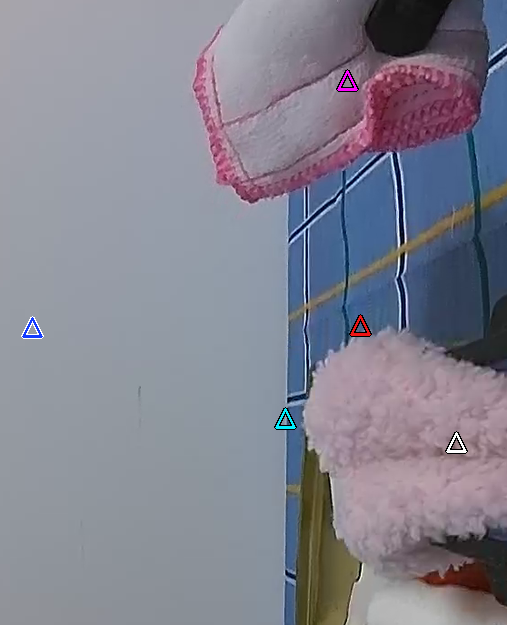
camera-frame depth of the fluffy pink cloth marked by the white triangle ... 96 millimeters
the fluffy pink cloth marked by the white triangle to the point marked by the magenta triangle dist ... 106 millimeters
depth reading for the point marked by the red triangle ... 389 millimeters
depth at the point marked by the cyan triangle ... 514 millimeters
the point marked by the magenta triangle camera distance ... 150 millimeters
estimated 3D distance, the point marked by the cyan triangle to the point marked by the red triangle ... 160 millimeters
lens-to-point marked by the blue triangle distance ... 466 millimeters
